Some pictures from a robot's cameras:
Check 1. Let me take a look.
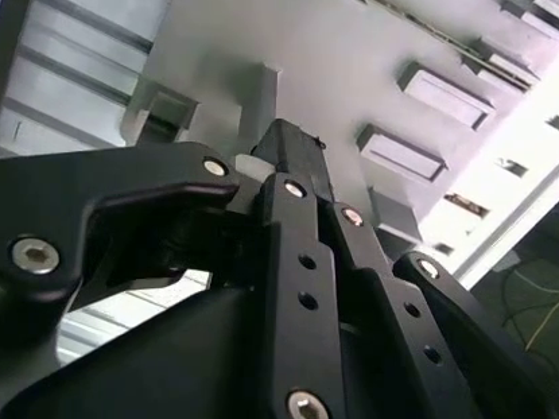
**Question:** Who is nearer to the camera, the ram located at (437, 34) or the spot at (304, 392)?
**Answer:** the spot at (304, 392)

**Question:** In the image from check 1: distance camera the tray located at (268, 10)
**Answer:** 30.0 centimeters

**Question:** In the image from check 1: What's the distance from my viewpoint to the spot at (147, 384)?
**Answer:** 6.8 centimeters

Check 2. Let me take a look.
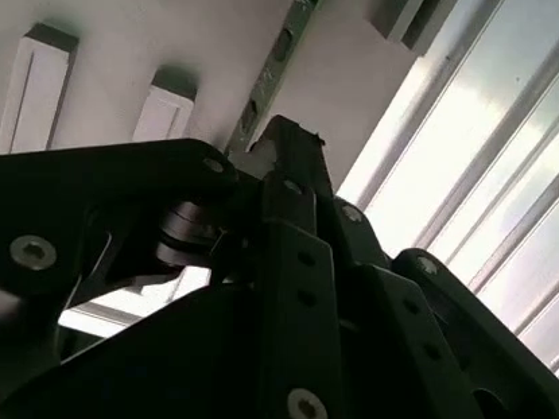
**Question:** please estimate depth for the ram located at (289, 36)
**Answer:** 18.6 centimeters

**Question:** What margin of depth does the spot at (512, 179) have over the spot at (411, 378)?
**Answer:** 16.6 centimeters

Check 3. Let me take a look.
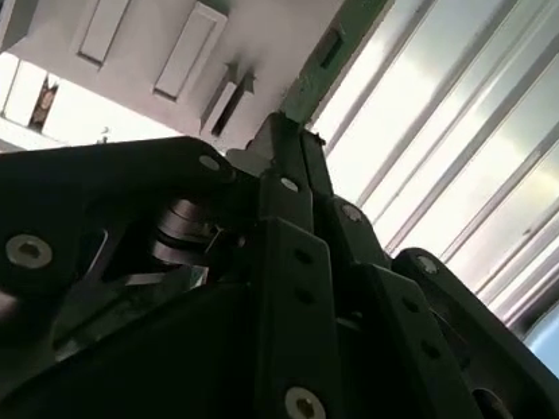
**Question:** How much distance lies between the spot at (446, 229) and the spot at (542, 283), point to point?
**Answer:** 9.2 centimeters

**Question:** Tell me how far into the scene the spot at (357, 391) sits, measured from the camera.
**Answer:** 8.5 centimeters

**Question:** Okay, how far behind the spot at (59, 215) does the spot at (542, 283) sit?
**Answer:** 31.4 centimeters

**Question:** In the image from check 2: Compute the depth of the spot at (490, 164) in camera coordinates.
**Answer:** 24.1 centimeters

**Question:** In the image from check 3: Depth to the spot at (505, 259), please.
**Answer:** 38.2 centimeters

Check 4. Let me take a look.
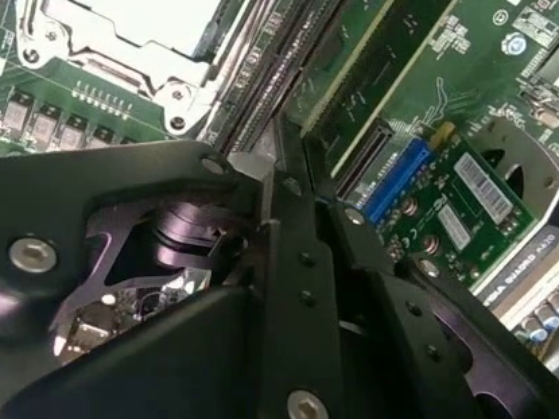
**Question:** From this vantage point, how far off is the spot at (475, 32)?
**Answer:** 18.7 centimeters

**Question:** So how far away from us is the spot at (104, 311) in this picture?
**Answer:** 23.9 centimeters

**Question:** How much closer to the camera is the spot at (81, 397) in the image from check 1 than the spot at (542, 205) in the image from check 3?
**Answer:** 29.6 centimeters

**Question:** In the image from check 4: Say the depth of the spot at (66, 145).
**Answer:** 19.2 centimeters

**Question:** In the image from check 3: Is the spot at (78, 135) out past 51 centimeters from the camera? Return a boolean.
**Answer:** false

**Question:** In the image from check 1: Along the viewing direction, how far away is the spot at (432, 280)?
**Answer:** 12.1 centimeters

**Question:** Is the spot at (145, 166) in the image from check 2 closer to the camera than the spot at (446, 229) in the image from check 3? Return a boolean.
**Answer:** true

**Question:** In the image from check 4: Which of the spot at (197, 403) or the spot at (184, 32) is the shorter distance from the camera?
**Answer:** the spot at (197, 403)

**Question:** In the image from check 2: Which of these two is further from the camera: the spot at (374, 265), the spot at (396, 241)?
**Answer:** the spot at (396, 241)

